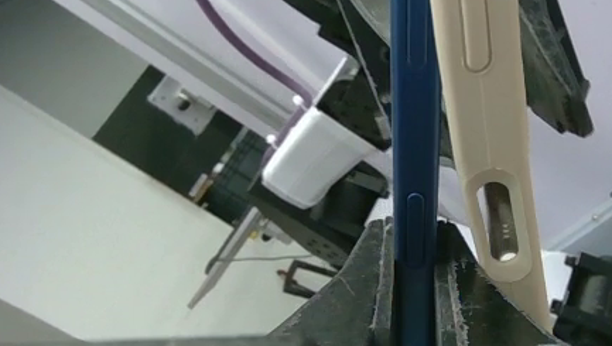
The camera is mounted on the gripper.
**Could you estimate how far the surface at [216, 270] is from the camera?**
approximately 1383 millimeters

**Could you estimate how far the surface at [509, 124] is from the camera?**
approximately 86 millimeters

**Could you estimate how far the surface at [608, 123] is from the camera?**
approximately 732 millimeters

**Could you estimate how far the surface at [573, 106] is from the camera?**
approximately 157 millimeters

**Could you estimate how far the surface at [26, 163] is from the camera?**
approximately 2935 millimeters

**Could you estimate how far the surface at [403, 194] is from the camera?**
approximately 106 millimeters

